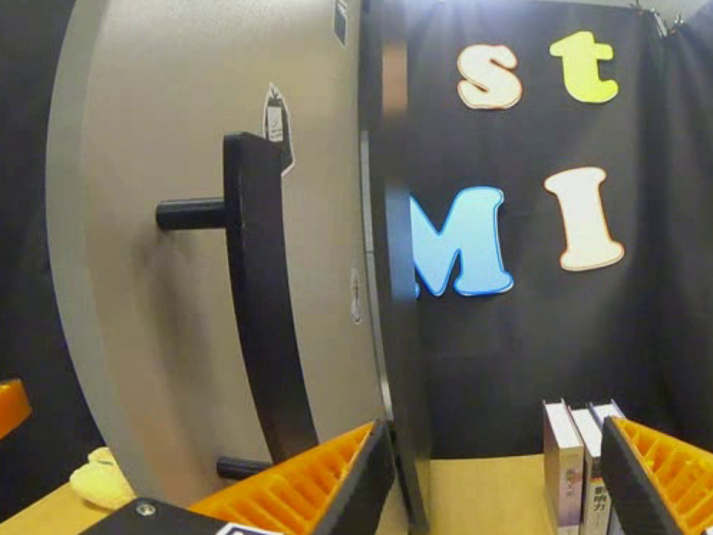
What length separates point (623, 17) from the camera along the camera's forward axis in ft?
3.405

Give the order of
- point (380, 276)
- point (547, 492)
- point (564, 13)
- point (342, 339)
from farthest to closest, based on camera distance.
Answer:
point (564, 13)
point (547, 492)
point (380, 276)
point (342, 339)

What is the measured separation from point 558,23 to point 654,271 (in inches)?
35.14

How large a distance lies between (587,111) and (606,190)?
267 mm

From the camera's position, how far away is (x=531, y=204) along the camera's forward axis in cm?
102.2

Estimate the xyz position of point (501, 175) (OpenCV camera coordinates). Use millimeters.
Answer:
(348, -253, 1050)

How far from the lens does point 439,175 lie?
1078mm

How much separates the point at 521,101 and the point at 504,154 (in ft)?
0.637

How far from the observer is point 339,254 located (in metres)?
0.372

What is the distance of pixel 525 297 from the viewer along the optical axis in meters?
0.984

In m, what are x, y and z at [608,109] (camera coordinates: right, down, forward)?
(0.661, -0.483, 1.022)

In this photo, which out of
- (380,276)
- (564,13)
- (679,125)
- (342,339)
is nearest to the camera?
(342,339)

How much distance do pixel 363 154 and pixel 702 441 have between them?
98.2cm

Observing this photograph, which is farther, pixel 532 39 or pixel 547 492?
pixel 532 39

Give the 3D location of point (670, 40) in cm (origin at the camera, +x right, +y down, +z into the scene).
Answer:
(84.8, -73.2, 91.2)

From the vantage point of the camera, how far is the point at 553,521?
1.737ft

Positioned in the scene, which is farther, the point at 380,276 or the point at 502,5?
the point at 502,5

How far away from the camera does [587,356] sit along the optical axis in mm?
938

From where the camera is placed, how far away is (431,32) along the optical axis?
117.8 centimetres

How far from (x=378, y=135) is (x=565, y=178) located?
783 mm

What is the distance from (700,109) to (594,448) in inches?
37.67

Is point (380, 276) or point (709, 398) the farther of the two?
point (709, 398)

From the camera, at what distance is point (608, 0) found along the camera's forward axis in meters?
1.177
